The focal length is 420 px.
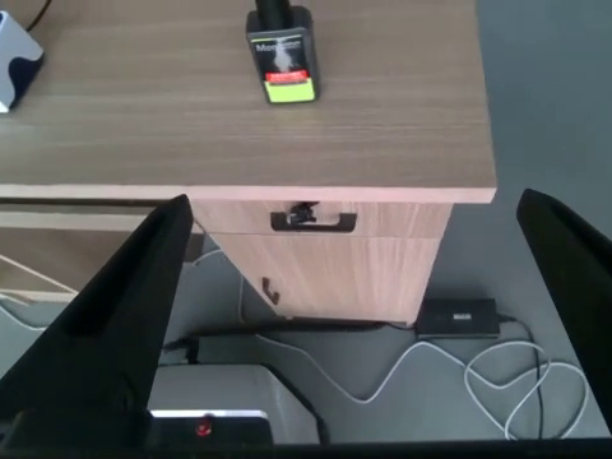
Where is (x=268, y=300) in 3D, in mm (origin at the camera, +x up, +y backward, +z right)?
(-149, -878, -78)

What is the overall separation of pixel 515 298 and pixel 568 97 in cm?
72.7

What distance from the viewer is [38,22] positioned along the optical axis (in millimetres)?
642

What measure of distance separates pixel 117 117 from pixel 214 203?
6.30 inches

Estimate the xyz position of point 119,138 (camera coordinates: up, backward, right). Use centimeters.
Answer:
(10.9, -50.2, -22.2)

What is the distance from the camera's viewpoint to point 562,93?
1322 millimetres

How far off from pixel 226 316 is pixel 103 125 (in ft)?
2.357

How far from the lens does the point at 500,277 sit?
1099mm

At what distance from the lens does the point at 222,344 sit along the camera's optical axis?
1.100 meters

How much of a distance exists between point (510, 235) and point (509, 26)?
32.66 inches

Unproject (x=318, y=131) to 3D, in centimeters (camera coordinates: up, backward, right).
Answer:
(11.0, -46.8, 1.4)

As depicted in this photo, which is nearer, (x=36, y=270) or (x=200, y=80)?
(x=200, y=80)

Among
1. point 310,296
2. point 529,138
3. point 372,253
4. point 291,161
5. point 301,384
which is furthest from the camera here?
point 529,138

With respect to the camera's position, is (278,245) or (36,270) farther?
(36,270)

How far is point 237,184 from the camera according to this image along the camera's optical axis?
451 mm

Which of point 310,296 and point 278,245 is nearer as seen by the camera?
point 278,245

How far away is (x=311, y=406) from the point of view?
99.3 centimetres

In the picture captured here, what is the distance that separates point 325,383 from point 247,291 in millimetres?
324

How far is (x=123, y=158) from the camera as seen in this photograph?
487mm

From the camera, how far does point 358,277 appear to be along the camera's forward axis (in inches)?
28.20

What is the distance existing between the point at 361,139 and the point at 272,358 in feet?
2.505

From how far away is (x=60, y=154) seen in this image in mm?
502

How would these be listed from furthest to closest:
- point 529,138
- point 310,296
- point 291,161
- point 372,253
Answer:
point 529,138 > point 310,296 > point 372,253 > point 291,161
